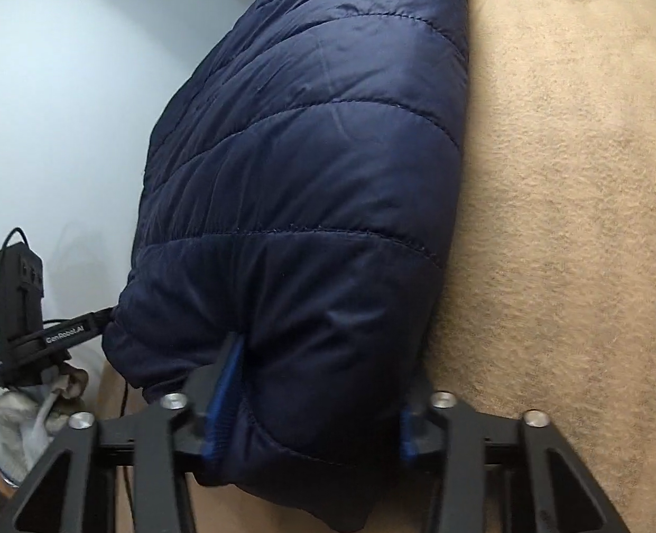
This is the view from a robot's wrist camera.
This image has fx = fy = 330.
Between the surface at (x=572, y=153) and the surface at (x=304, y=201), the distance is 0.092 metres.
Of the surface at (x=304, y=201) and the surface at (x=92, y=156), the more distant from the viewpoint is the surface at (x=92, y=156).
The range from the camera to the surface at (x=489, y=129) is 0.111 metres.
The distance between the camera and the surface at (x=334, y=446) comes out to 0.090 metres.
From the look of it, the surface at (x=295, y=238) is 0.093 metres from the camera.
